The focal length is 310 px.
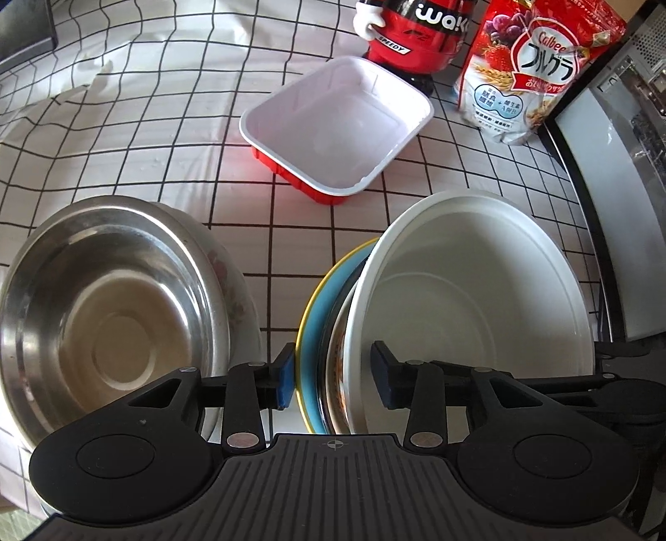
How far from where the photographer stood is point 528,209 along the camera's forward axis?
305 mm

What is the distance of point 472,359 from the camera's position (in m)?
0.166

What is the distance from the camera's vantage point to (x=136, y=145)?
0.228m

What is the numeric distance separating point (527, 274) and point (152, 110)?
0.346m

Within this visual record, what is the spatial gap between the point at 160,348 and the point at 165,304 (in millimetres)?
31

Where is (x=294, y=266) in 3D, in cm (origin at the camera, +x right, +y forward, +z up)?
(-2.9, 22.7, 0.6)

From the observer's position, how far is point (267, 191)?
0.790ft

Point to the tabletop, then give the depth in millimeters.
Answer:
[291, 217], 238 millimeters

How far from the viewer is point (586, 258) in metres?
0.311

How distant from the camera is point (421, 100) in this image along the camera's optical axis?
0.269 meters

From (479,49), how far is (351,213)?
0.710 feet

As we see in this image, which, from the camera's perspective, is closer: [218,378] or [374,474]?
[374,474]

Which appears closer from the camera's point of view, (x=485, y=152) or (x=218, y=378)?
(x=218, y=378)

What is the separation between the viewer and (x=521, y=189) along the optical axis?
0.312 metres

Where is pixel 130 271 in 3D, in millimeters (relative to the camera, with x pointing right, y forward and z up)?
(-141, 183, 2)

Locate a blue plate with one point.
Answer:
(316,325)

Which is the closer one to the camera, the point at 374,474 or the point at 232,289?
the point at 374,474

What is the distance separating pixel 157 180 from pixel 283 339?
0.553 feet

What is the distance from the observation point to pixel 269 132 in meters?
0.252

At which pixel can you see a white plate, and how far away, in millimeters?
(470, 300), 169 millimeters
